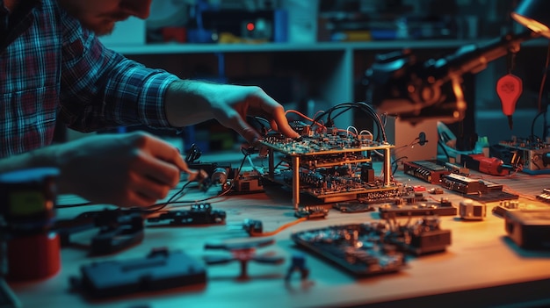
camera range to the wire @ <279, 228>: 1.43 metres
